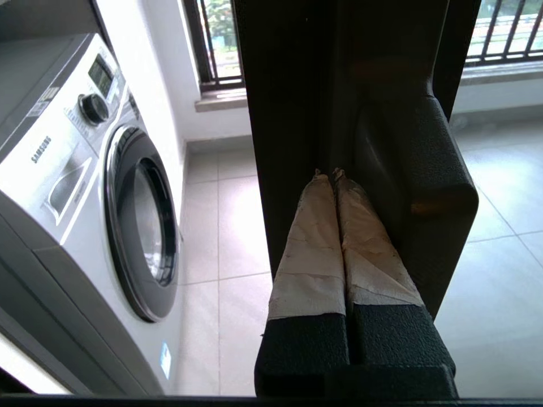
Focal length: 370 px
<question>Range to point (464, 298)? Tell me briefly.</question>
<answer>About 124 centimeters from the camera.</answer>
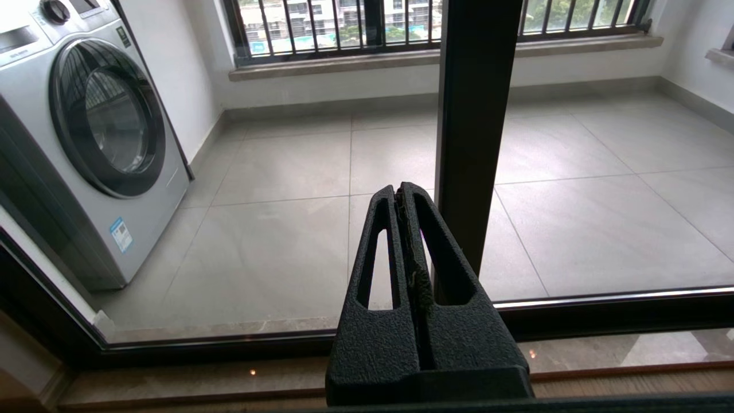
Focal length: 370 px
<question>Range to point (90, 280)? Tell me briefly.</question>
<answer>About 111 centimeters from the camera.</answer>
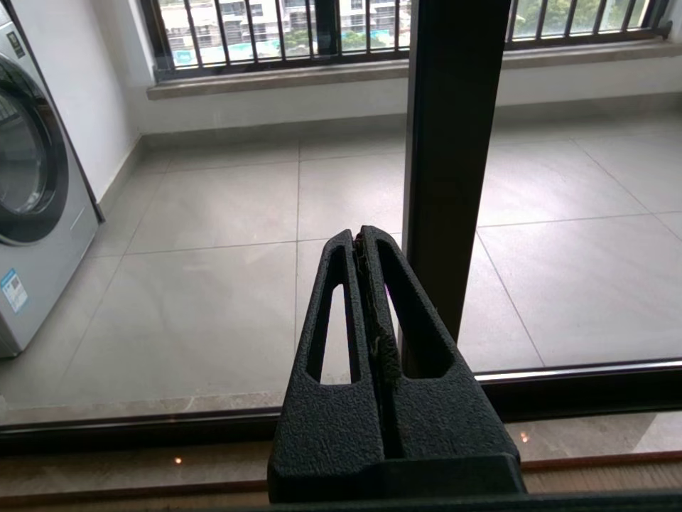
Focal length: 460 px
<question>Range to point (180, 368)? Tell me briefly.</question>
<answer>About 118 centimeters from the camera.</answer>
